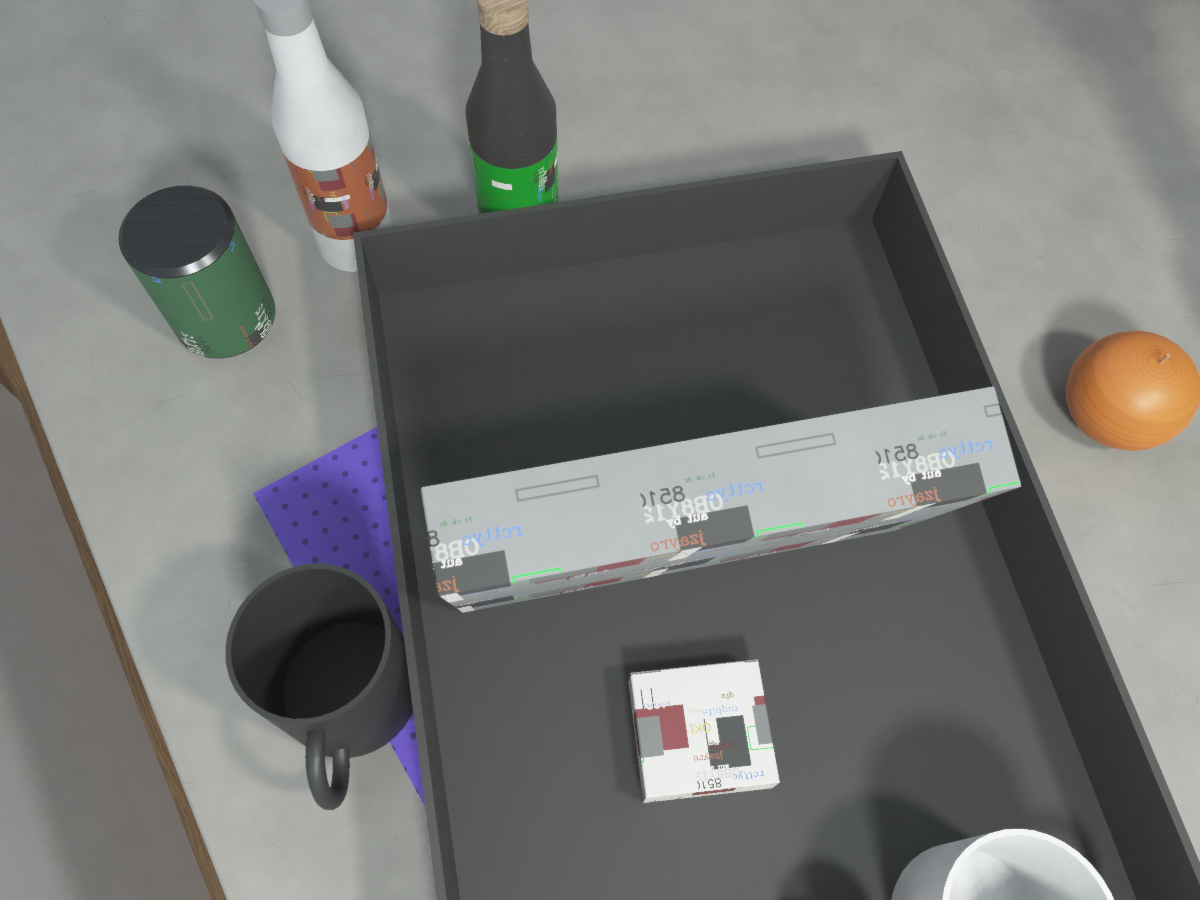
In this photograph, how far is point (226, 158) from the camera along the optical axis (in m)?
0.83

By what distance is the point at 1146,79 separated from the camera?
888 mm

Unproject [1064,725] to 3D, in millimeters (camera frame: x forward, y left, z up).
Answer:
(648, -293, -174)

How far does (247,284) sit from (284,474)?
5.23 inches

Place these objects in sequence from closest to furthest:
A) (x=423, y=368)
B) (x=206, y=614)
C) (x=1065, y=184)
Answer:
(x=206, y=614) → (x=423, y=368) → (x=1065, y=184)

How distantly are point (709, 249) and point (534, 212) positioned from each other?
15.2cm

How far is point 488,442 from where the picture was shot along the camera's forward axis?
0.72 m

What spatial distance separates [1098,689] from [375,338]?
1.641 ft

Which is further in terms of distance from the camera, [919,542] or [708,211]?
[708,211]

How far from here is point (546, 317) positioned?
2.519 feet

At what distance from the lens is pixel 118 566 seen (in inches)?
26.82

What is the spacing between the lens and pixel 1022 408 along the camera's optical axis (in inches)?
29.42

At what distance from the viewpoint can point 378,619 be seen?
639mm

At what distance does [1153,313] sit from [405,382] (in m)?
0.57

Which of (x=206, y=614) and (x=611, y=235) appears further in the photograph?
(x=611, y=235)

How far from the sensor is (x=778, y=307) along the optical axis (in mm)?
776

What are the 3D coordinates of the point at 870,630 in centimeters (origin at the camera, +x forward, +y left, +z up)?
(67.1, -17.7, -11.8)
